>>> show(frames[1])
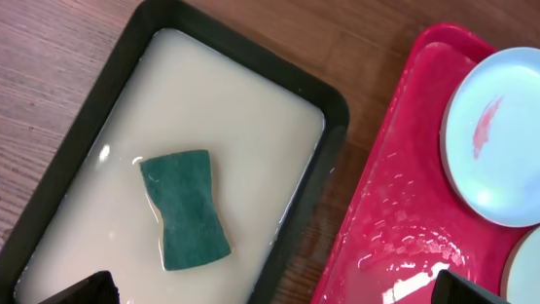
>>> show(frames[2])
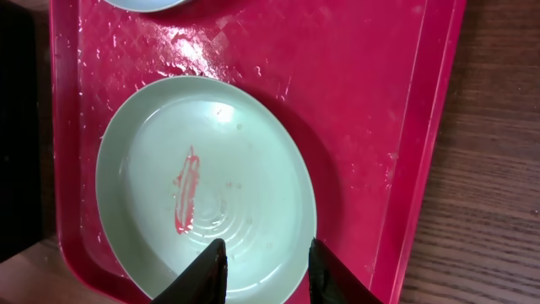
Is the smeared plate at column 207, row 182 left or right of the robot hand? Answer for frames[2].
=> left
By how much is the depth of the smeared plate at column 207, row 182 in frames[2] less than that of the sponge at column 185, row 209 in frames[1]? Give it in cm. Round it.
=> 4 centimetres
